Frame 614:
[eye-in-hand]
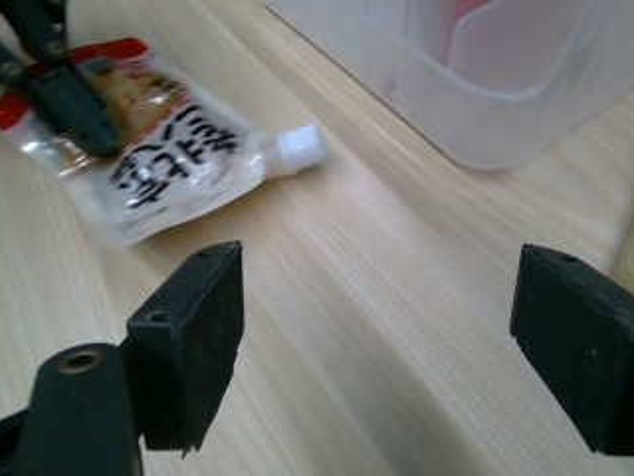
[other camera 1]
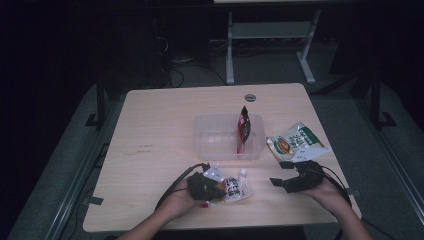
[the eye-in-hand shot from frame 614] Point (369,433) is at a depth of 14 centimeters.
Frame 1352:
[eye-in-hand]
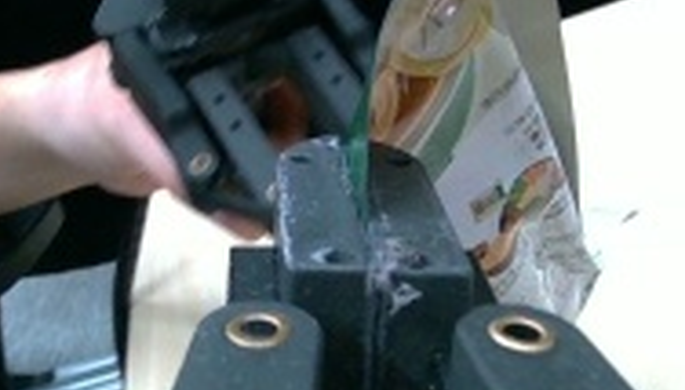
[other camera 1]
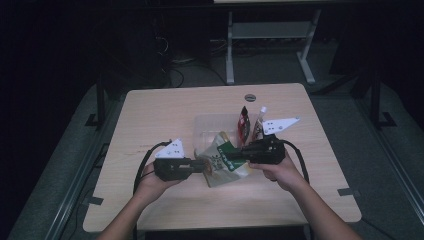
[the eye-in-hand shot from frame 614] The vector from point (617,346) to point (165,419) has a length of 7 centimeters.
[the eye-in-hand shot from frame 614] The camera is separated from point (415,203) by 18 centimeters.
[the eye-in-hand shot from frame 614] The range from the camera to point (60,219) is 21 centimeters.
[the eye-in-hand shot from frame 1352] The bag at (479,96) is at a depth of 14 centimeters.
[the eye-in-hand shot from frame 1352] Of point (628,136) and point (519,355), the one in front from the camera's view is point (519,355).
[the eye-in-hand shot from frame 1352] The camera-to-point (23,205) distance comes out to 40 centimeters.
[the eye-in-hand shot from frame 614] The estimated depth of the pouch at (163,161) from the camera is 19 centimeters.
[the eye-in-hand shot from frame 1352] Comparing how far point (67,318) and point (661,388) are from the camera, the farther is point (67,318).
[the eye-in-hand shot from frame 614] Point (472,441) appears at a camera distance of 13 centimeters.
